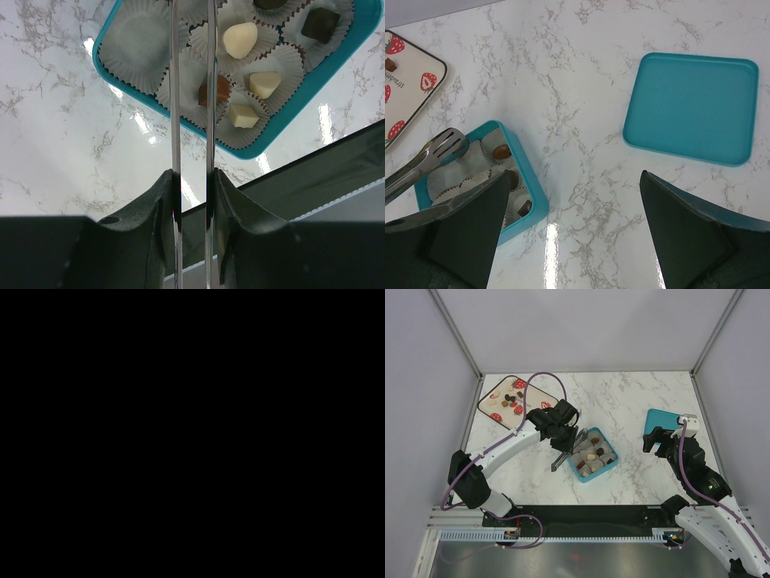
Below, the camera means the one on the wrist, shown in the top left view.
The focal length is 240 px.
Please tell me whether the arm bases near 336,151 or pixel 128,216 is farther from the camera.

The arm bases near 336,151.

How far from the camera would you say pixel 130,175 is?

300 millimeters.

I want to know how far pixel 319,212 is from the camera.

415 millimeters.

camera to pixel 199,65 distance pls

240 millimeters.

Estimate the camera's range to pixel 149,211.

84 millimeters.

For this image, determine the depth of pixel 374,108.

324 millimeters.

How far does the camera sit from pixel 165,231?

96 millimeters.

